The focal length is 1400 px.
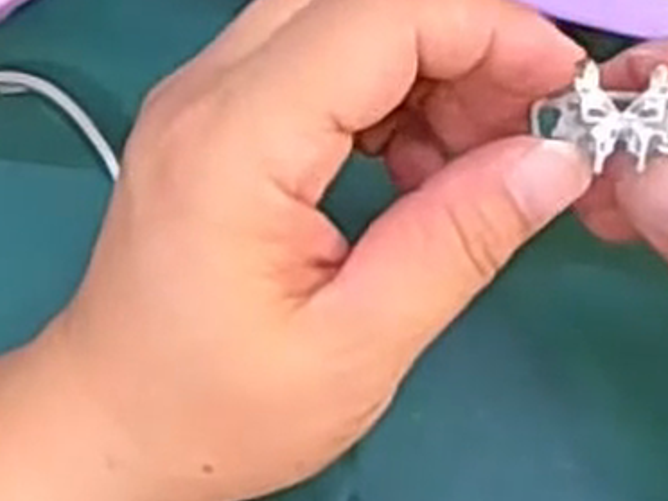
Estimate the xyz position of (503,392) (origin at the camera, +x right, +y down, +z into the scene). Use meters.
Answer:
(0.042, 0.035, 0.343)

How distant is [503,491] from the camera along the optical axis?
13.38 inches

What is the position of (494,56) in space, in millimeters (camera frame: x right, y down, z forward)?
(28, -33, 244)

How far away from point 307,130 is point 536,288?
0.129 meters

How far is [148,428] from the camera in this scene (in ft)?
0.800

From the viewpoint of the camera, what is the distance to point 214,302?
0.234 m

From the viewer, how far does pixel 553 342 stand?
34.5cm

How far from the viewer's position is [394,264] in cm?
24.4

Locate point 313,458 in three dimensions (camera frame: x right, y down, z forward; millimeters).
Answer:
(-4, 38, 252)

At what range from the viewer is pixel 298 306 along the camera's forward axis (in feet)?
0.786

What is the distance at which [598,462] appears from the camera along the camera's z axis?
34.1 cm

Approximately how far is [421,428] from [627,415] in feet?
0.166

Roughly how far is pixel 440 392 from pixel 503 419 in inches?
0.66

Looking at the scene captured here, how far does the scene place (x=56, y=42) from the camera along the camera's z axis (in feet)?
1.190

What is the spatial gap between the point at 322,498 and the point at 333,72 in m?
0.139

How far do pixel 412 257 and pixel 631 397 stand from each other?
0.122 m

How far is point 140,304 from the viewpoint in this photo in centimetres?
23.8
